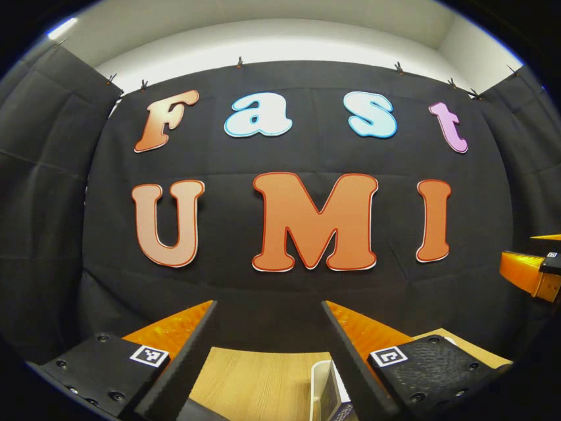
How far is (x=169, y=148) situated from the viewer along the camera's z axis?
0.665 m

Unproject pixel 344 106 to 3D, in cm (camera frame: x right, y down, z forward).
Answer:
(24.3, -43.5, 66.3)

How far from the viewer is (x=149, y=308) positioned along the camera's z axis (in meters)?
0.615

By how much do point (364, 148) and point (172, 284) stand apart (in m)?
0.829

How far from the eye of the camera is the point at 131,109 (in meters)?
0.724

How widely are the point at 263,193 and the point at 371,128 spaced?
1.475ft

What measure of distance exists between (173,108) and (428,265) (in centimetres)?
113.4

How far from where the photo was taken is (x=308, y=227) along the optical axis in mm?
600

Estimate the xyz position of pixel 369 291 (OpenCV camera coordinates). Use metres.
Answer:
(0.274, 0.276, 0.559)

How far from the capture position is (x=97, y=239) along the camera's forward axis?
628 millimetres

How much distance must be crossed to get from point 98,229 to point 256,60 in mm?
1092

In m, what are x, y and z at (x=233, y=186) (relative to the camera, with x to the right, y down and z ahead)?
(-0.144, -0.085, 0.636)

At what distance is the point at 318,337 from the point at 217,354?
36.3cm

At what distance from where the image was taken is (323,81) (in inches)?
27.01

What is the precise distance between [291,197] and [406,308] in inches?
21.31

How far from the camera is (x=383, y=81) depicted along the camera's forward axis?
65.1cm

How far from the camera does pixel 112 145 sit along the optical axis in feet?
2.262

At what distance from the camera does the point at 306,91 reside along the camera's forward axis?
0.683m
